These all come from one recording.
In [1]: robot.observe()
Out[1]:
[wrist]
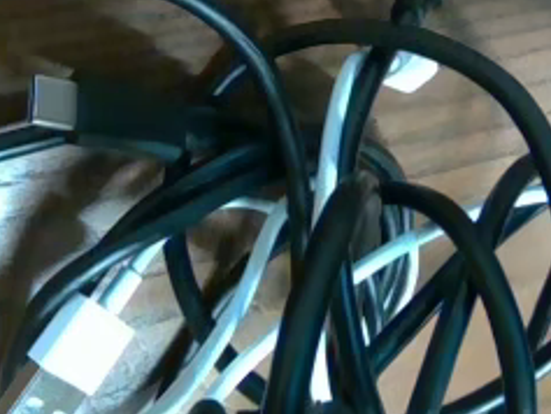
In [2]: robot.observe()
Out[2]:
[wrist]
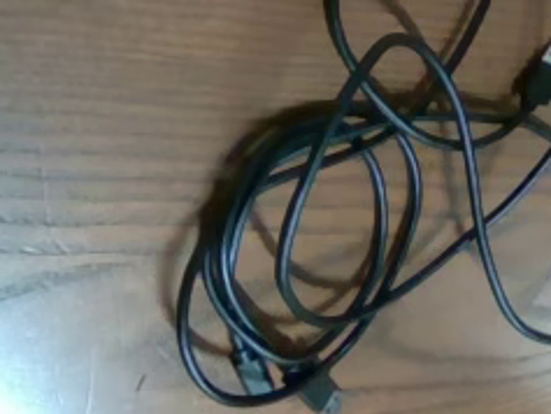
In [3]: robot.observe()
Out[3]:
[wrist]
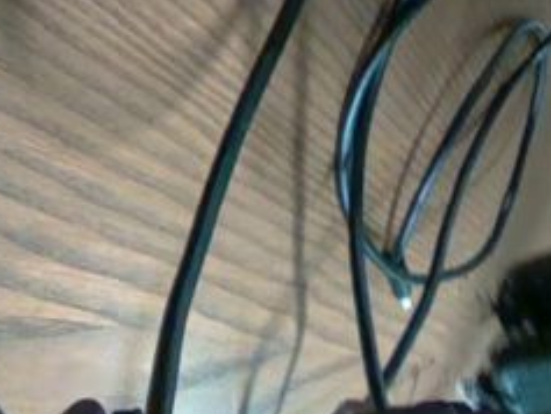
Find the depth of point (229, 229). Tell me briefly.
0.223 meters.
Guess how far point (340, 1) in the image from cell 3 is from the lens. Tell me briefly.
0.208 meters or so.
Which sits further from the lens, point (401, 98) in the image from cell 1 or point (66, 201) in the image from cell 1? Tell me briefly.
Point (401, 98) in the image from cell 1 is more distant.
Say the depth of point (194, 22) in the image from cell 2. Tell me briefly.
0.254 meters or so.
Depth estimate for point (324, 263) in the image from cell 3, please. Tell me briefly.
It's 0.283 meters away.
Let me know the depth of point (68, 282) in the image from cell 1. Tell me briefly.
0.134 meters, roughly.
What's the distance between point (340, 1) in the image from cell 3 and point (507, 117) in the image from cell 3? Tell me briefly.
Somewhere around 0.172 meters.
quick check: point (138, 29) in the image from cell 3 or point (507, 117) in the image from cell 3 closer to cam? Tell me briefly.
Point (138, 29) in the image from cell 3 is in front.
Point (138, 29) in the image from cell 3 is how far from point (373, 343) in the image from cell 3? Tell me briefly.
Somewhere around 0.218 meters.
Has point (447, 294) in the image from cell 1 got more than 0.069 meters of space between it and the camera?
Yes.
